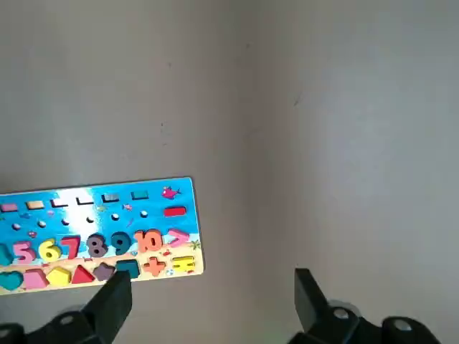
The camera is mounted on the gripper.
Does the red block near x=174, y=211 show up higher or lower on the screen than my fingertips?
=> higher
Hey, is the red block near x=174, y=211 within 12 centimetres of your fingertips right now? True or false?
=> false
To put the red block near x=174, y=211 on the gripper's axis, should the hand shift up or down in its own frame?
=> down
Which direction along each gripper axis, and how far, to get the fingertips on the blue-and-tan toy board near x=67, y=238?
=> 25.0 centimetres to the left, 8.0 centimetres down, 27.2 centimetres forward
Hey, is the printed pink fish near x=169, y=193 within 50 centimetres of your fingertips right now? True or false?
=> true
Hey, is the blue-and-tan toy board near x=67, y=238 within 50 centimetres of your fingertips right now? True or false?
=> true
